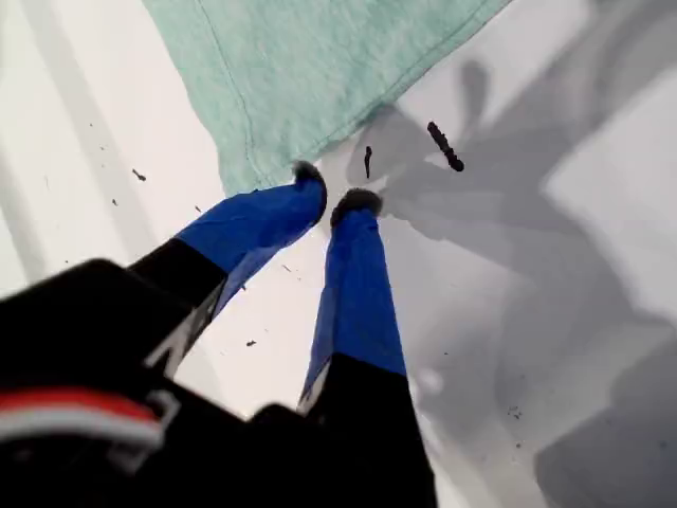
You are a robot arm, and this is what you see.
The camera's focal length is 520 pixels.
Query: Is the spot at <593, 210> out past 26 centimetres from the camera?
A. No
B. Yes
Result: A
